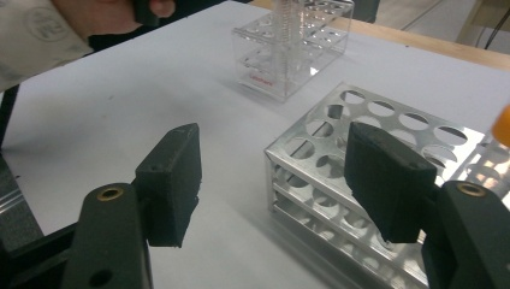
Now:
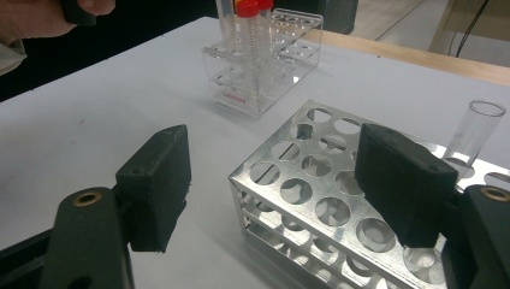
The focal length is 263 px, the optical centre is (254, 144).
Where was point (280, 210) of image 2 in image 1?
[316, 183]
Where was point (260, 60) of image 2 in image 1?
[290, 43]
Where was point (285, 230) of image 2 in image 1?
[315, 204]
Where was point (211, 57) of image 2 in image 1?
[240, 37]
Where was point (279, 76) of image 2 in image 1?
[306, 61]
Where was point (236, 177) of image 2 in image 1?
[271, 150]
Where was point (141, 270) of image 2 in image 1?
hidden
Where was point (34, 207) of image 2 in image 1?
[70, 174]
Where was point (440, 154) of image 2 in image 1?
[477, 139]
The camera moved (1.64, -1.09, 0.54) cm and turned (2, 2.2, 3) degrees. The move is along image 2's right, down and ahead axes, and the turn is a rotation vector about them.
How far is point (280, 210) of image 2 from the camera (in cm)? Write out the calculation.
In image 1: (316, 183)
Lens distortion: small
With the camera's turn undone = (316, 183) rotated by (-2, -2.2, -3) degrees = (308, 189)
Shift in x = 308 - 280 = 28 px
Pixels from centre = 308 - 254 = 54 px
Depth = (focal length * move right - pixels from centre * move ahead) / shift = (263 * 1.64 - 54 * 0.54) / 28 = (431.32 - 29.16) / 28 = 402.16 / 28 = 14.4 cm
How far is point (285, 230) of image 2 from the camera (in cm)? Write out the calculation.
In image 1: (315, 204)
Lens distortion: small
With the camera's turn undone = (315, 204) rotated by (-2, -2.2, -3) degrees = (308, 210)
Shift in x = 308 - 285 = 23 px
Pixels from centre = 308 - 254 = 54 px
Depth = (focal length * move right - pixels from centre * move ahead) / shift = (263 * 1.64 - 54 * 0.54) / 23 = (431.32 - 29.16) / 23 = 402.16 / 23 = 17.5 cm
